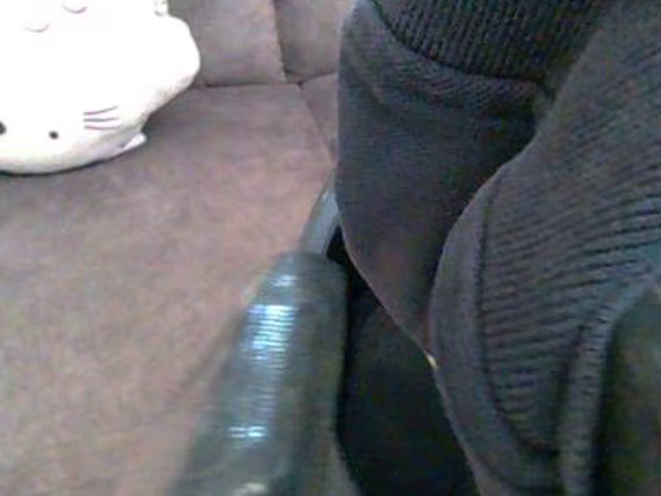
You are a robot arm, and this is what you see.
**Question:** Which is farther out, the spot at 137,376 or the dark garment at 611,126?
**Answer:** the spot at 137,376

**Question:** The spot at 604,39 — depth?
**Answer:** 7.0 centimeters

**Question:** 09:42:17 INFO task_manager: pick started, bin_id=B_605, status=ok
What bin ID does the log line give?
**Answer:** B_605

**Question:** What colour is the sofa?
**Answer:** Greyish brown

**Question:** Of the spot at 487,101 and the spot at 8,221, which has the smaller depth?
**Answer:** the spot at 487,101

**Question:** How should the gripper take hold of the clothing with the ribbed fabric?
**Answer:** Pinch a fold gently and lift slowly

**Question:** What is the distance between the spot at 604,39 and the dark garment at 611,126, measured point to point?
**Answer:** 1.1 centimeters

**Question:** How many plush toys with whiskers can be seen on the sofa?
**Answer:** There is one plush toy with whiskers.

